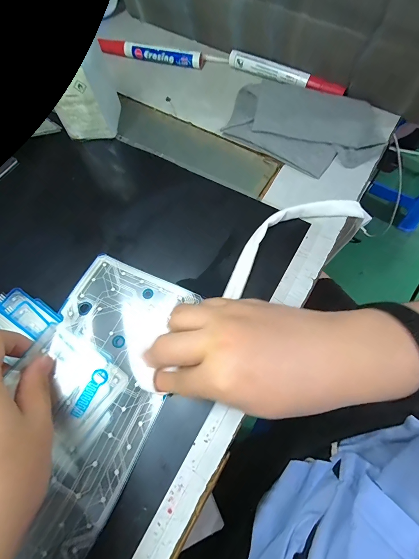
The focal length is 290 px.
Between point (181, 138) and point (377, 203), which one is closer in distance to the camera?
point (181, 138)

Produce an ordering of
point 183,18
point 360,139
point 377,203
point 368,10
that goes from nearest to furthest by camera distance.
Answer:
point 368,10
point 360,139
point 183,18
point 377,203

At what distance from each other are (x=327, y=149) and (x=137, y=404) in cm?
30.0

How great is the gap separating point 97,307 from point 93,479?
0.122m

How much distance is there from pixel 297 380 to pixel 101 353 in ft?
0.488

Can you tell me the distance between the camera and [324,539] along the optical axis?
26.0 centimetres

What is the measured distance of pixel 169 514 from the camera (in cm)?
19.6

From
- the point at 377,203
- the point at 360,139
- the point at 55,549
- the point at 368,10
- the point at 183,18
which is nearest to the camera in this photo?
the point at 55,549

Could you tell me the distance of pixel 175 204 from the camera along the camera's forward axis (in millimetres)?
309

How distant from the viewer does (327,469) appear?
0.355 m

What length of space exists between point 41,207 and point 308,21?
1.100 feet

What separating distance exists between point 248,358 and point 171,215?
0.624 ft

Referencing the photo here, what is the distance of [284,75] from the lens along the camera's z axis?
0.335 metres

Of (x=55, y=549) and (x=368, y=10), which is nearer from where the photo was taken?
(x=55, y=549)

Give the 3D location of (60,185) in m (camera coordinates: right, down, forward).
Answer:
(-0.170, -0.107, 0.333)

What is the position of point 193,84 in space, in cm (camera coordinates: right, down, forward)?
(-1.9, -23.5, 35.2)

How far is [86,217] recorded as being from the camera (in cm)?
33.3

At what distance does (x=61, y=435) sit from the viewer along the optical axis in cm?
20.3

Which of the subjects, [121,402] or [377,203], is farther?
[377,203]

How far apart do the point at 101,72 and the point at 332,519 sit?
46.1 cm

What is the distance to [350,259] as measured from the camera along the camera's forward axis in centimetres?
115.7

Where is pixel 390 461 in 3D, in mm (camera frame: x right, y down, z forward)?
(186, 187, 301)

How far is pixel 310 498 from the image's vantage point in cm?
33.9
